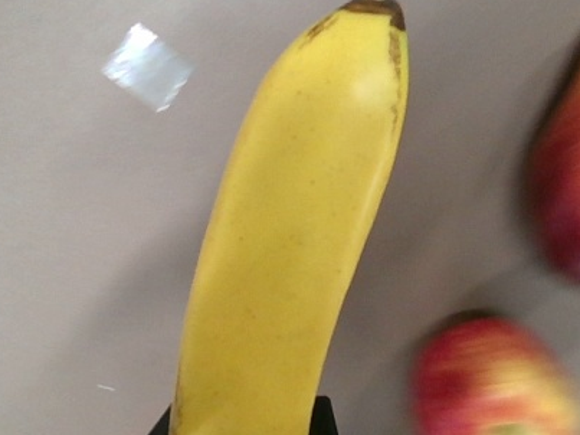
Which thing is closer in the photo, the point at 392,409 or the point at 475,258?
the point at 475,258

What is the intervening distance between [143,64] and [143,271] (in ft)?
0.32

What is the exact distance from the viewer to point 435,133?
0.25m

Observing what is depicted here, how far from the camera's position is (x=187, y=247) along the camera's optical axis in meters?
0.26

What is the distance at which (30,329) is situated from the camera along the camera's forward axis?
0.28m

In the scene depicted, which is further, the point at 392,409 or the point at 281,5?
the point at 392,409

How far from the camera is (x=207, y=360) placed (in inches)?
4.29

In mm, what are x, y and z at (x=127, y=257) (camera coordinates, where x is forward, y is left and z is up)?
(264, 77, -19)

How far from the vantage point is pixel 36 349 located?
27.9 centimetres

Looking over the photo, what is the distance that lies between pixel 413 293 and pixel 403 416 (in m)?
0.08

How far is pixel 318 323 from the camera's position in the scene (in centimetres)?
10.9

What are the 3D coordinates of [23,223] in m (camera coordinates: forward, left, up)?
(0.256, 0.123, -0.003)

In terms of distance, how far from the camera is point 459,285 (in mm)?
279

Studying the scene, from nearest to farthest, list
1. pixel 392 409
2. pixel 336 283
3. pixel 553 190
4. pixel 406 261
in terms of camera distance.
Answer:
pixel 336 283 < pixel 553 190 < pixel 406 261 < pixel 392 409

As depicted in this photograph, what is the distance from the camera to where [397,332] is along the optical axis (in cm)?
28.7

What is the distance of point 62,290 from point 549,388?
225mm

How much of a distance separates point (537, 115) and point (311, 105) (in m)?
0.18

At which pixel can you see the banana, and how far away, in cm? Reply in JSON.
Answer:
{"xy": [288, 283], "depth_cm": 10.7}
